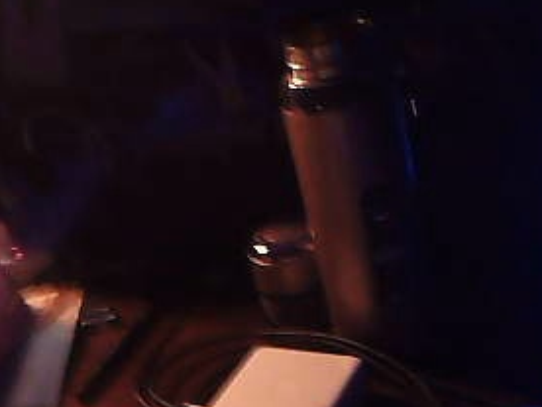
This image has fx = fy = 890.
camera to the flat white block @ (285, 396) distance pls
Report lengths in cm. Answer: The flat white block @ (285, 396) sits about 53.4 cm away.
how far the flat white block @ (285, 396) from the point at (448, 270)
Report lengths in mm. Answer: Best guess: 196 mm.
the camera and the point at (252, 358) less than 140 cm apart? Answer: Yep.
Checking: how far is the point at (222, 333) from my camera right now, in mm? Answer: Approximately 656 mm.
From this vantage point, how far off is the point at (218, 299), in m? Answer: Roughly 0.700 m from the viewpoint.
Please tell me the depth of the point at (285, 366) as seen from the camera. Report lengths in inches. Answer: About 22.0 in.
